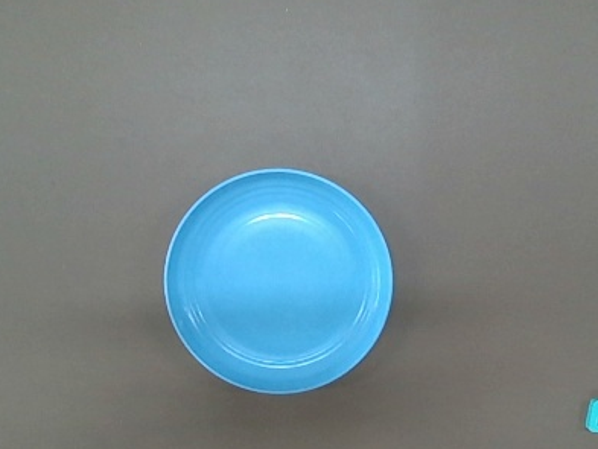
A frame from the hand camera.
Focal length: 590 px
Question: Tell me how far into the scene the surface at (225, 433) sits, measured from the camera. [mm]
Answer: 542 millimeters.

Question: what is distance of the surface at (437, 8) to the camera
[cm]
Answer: 51.8 centimeters.

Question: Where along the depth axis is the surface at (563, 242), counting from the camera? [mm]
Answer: 529 millimeters.

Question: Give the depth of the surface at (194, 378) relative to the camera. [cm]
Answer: 53.9 centimeters.

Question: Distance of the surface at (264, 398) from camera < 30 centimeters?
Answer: No.

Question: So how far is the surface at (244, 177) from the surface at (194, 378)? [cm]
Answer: 19.3 centimeters.

